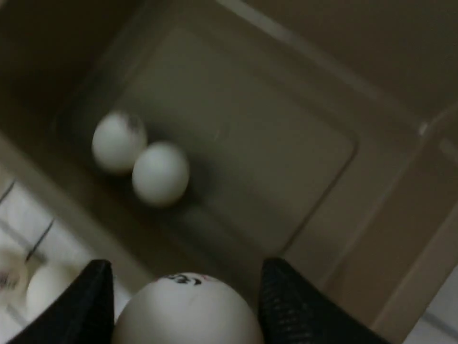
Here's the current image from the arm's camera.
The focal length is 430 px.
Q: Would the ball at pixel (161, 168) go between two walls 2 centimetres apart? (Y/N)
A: N
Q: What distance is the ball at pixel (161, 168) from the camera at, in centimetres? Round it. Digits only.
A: 28
